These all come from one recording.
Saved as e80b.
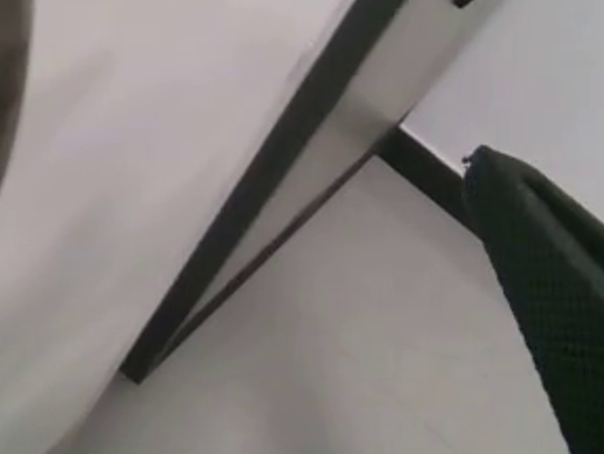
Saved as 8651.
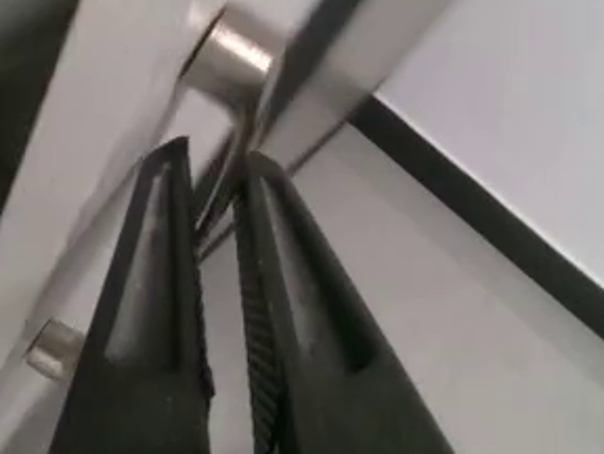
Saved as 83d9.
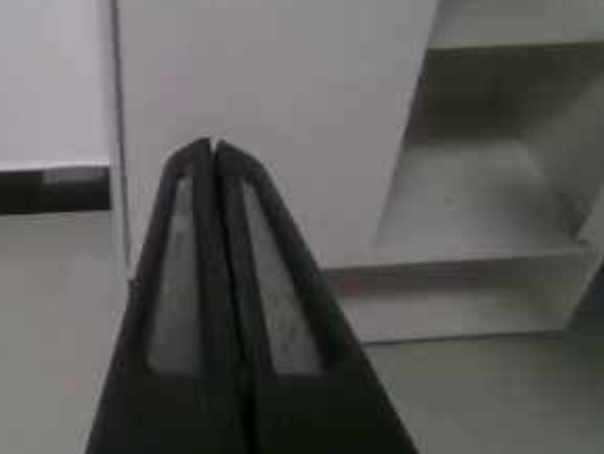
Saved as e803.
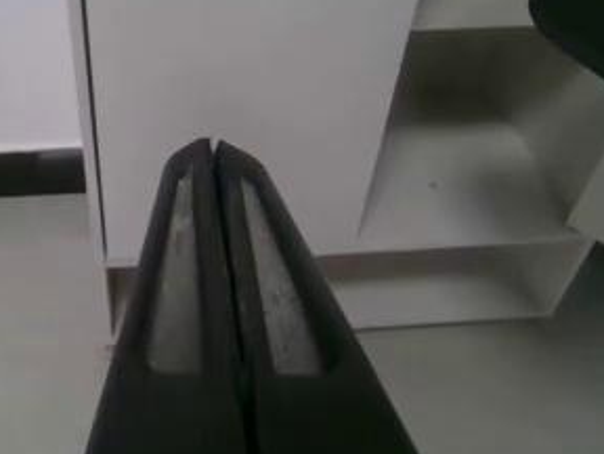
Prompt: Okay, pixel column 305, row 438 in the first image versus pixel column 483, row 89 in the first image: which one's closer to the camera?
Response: pixel column 305, row 438 in the first image

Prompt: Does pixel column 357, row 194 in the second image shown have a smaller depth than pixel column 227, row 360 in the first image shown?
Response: no

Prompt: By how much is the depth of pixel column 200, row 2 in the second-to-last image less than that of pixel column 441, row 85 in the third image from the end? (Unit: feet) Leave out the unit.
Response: 2.5

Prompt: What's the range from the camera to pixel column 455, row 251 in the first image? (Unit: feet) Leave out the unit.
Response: 4.4

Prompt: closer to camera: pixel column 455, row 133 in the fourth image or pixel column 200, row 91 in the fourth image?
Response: pixel column 200, row 91 in the fourth image

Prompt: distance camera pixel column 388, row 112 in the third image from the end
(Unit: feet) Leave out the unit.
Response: 4.1

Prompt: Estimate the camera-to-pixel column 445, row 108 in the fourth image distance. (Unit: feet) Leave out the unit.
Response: 2.5

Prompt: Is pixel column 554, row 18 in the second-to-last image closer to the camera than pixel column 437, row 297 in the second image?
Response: yes

